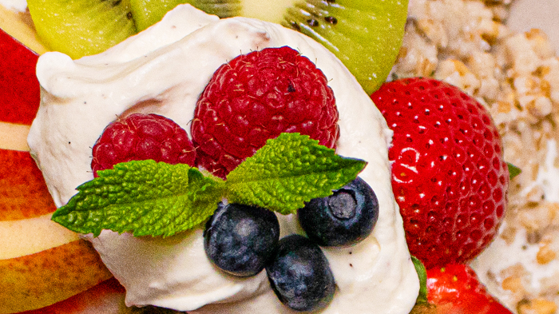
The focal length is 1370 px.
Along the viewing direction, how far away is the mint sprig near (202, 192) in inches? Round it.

9in

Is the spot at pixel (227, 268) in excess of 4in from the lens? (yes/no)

yes

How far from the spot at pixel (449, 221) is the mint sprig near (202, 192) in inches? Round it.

2in

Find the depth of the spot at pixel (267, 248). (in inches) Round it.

9in

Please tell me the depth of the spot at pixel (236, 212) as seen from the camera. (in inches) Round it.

9in

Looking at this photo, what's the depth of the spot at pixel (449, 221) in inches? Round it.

9in

